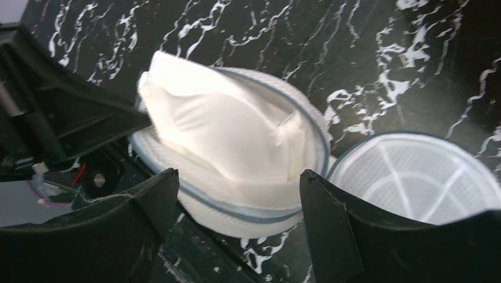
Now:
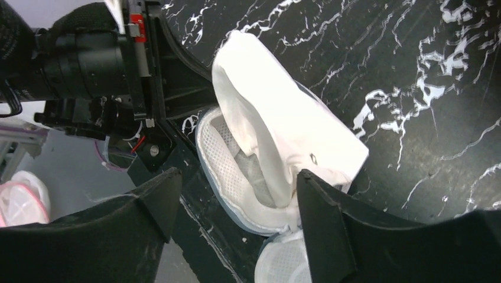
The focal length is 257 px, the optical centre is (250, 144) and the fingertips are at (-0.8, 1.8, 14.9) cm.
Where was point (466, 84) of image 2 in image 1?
[430, 76]
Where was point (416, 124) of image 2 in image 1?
[384, 123]
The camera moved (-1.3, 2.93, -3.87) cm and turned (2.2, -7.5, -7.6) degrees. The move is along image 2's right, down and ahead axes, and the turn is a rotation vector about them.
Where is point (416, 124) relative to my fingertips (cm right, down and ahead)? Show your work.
In image 1: (384, 123)
Lens distortion: small
Without the rotation = (384, 123) rotated by (-2.2, 7.5, 7.6) degrees = (431, 153)
Shift in y = 153 - 124 = 29 px
Pixels from centre = 153 - 144 = 9 px
Depth = (focal length * move down - pixels from centre * move ahead) / shift = (257 * 2.93 - 9 * (-3.87)) / 29 = (753.01 - (-34.83)) / 29 = 787.84 / 29 = 27.2 cm
Right of the camera ~ 17.7 cm
Down from the camera ~ -2.2 cm
From the fingertips = (right, down, depth) - fingertips = (17.7, -2.2, 27.2) - (-0.8, 1.8, 14.9) = (18.5, -4.0, 12.3) cm
If I closed now, would that point be between the fingertips? no
